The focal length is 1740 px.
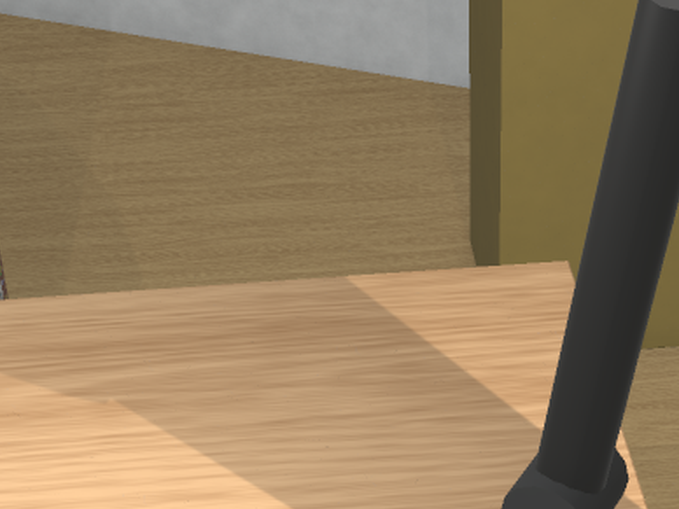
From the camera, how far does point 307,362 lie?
154.9cm

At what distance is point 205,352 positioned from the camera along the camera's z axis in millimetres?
1570

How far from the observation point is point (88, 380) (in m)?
1.54

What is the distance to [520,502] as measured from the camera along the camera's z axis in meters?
1.21

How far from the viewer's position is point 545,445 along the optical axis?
3.920ft

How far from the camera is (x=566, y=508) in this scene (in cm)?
118.9

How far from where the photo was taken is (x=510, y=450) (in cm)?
143.2

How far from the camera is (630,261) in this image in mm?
1076
